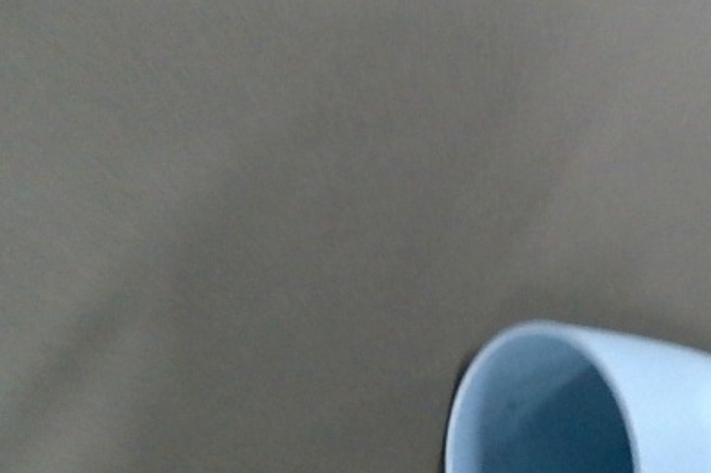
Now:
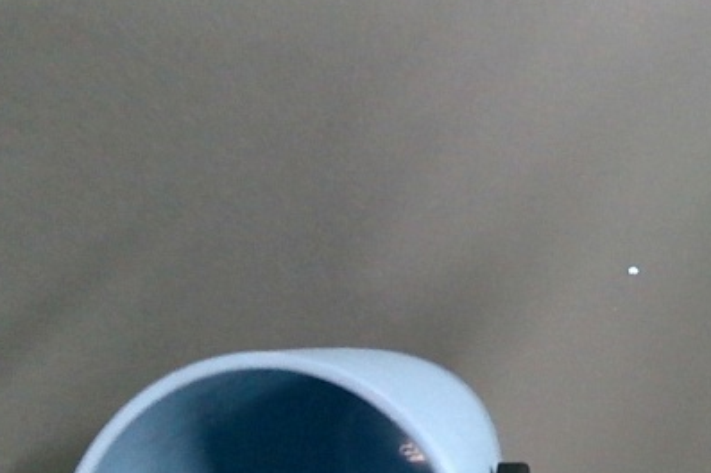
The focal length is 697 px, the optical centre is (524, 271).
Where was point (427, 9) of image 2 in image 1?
[639, 30]
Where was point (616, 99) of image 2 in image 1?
out of view
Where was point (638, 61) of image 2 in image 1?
out of view
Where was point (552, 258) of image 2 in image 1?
out of view
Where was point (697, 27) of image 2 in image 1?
out of view
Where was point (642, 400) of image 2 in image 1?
out of view
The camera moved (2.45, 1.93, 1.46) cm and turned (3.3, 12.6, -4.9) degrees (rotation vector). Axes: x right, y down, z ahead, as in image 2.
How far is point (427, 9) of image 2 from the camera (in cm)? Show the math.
Match in image 1: (639, 30)
Lens distortion: small
With the camera's turn undone = (639, 30) rotated by (-3.3, -12.6, 4.9) degrees = (502, 81)
Parallax in x = 502 - 427 = 75 px
Pixels from centre = 502 - 524 = -22 px
Depth = (focal length × move right - pixels from centre × move ahead) / parallax = (697 × 2.45 - (-22) × 1.46) / 75 = (1707.65 - (-32.12)) / 75 = 1739.77 / 75 = 23.2 cm
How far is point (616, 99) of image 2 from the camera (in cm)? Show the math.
Match in image 1: out of view, so can't triangulate
Depth ≈ 30.4 cm
